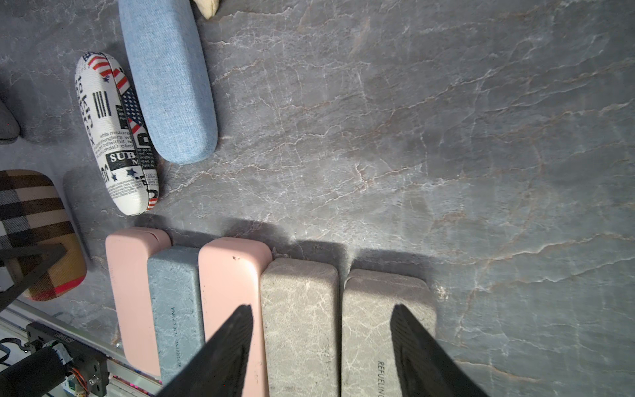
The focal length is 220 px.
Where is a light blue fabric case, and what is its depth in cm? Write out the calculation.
Position in the image: (161, 39)
Edge pixels: (135, 86), (206, 70)
Size in pixels = √((206 - 135)² + (86 - 70)²) = 73 px
Physical size ≈ 6.1 cm
Depth = focal length · physical size / size in pixels = 220 · 6.1 / 73 = 18.4 cm
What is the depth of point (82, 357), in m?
0.352
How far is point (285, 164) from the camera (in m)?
0.203
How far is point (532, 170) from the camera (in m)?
0.149
